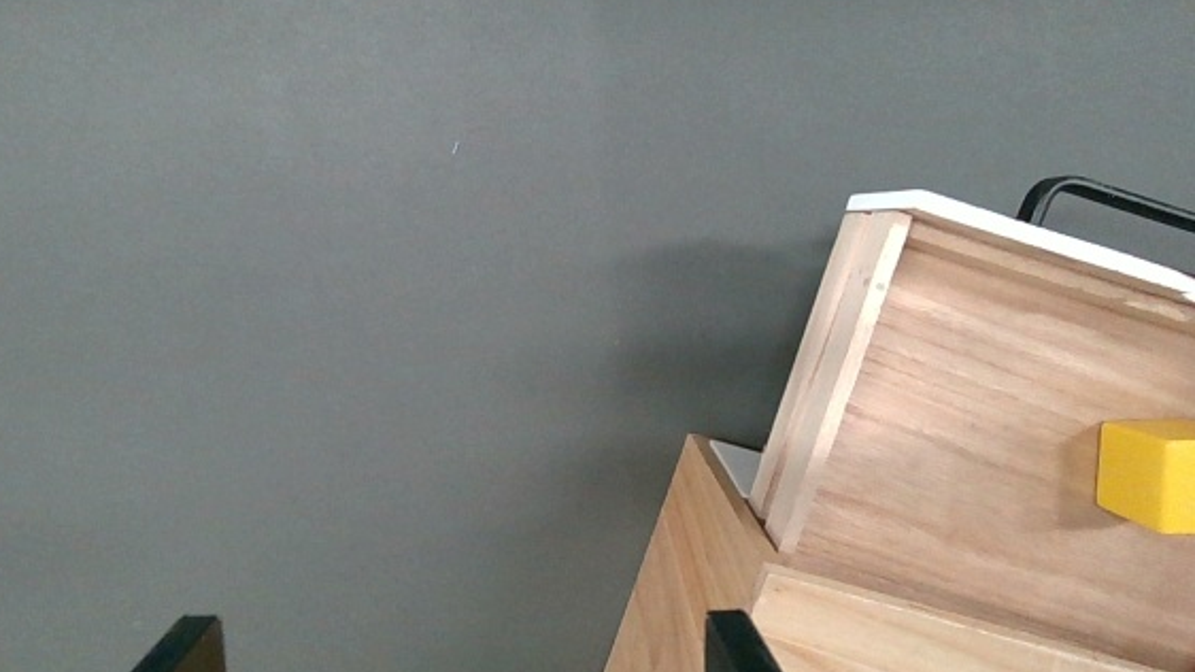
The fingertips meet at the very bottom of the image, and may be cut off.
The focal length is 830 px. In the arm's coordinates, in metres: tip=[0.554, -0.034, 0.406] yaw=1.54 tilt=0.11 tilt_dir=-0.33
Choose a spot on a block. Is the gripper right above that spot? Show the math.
Block: at (1149, 475)
Where the gripper would land: (526, 327)
Error right in the image ≈ 0.321 m
Error up in the image ≈ -0.055 m
Image right, in the arm's axes = (cos(yaw), sin(yaw)) = (cos(1.54), sin(1.54)) = (0.031, 1.000)
Image up, in the arm's axes = (-sin(yaw), cos(yaw)) = (-1.000, 0.031)
Move = error right × image right + error up × image up = 0.321 × (0.031, 1.000) + (-0.055) × (-1.000, 0.031) = (0.065, 0.319) m
Goal = tip + move = (0.554, -0.034) + (0.065, 0.319) = (0.619, 0.285) m
Distance to move = √(0.065² + 0.319²) = 0.326 m
Lined up (within 0.02 m)? 0.326 ≥ 0.02, so no
